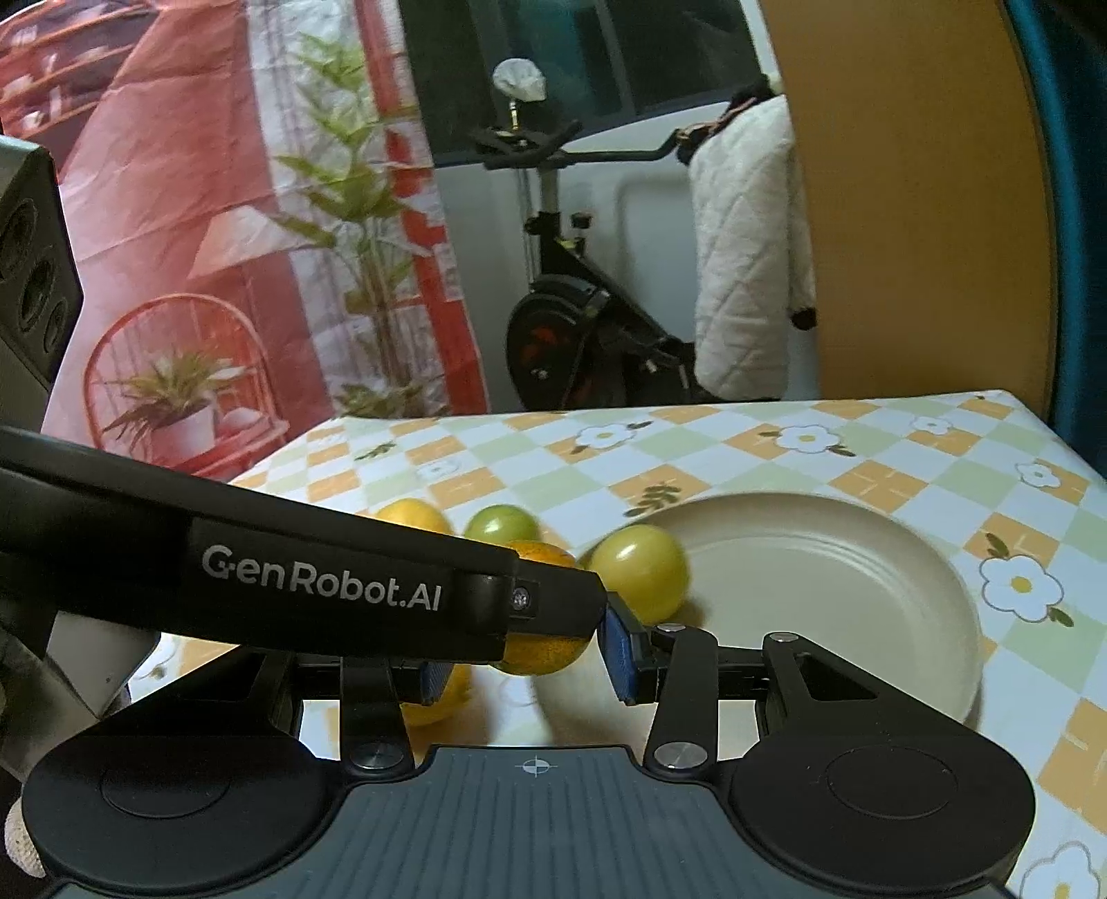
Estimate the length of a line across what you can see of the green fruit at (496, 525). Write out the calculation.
Physical span ≈ 4.0 cm
Edges: (468, 525), (538, 525)
Apparent span = 538 − 468 = 70 px
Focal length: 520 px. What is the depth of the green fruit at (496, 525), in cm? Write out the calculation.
Depth = focal length × physical span ÷ apparent span = 520 × 4.0 ÷ 70 = 29.7 cm
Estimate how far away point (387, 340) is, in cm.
111.0
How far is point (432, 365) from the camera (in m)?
1.19
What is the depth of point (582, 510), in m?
0.36
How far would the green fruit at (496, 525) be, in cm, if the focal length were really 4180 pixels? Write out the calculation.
Depth = focal length × physical span ÷ apparent span = 4180 × 4.0 ÷ 70 = 238.9 cm
